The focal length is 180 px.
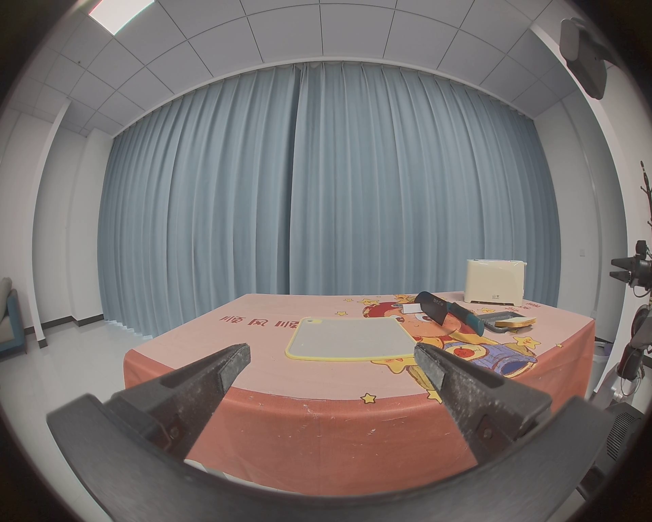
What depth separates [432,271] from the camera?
3.978ft

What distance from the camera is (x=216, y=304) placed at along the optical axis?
1258 millimetres

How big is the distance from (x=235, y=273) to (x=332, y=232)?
777mm

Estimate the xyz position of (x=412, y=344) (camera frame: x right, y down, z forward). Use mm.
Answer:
(171, 168, 310)

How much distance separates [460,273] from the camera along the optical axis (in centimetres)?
122.4

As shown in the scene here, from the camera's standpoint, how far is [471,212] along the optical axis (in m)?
1.200

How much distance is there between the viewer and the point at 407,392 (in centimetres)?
18.9

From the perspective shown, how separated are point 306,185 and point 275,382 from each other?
4.061 ft

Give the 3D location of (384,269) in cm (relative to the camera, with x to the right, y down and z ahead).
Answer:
(41.9, 7.0, 123.4)

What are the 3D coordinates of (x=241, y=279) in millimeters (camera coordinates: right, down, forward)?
(-623, 143, 1238)

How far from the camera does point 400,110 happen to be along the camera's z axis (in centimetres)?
122.5

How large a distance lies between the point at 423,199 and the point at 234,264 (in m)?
1.513

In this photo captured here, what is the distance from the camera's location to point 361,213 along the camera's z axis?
122.6 centimetres

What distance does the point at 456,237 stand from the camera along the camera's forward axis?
1.217 meters

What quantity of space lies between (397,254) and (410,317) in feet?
2.742

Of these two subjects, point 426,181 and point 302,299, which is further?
point 426,181

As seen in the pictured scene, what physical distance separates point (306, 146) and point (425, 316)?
135.7cm

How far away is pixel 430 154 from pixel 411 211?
0.555 metres

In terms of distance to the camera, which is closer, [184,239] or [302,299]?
[302,299]

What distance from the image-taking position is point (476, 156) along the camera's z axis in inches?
46.17

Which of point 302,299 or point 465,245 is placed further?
point 465,245
